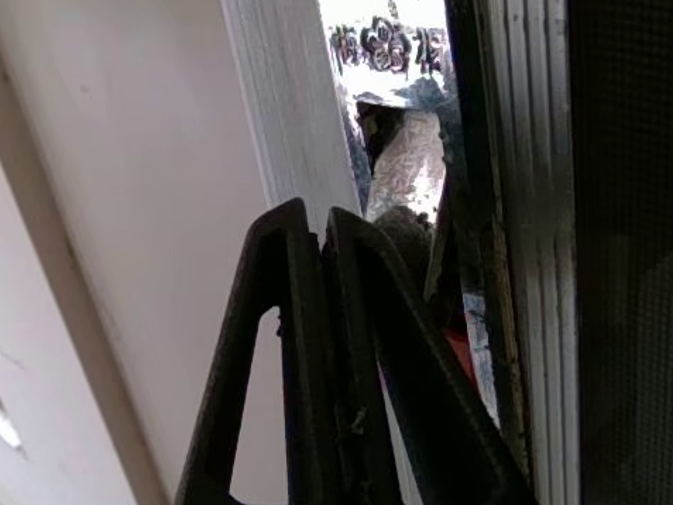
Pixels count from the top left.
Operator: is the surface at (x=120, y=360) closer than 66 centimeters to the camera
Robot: nope
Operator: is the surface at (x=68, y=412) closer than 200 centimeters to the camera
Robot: yep
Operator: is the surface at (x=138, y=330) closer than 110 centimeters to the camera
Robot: yep
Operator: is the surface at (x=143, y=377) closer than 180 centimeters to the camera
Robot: yep
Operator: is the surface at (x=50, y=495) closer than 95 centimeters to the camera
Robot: nope
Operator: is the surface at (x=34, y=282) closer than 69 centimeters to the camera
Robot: nope
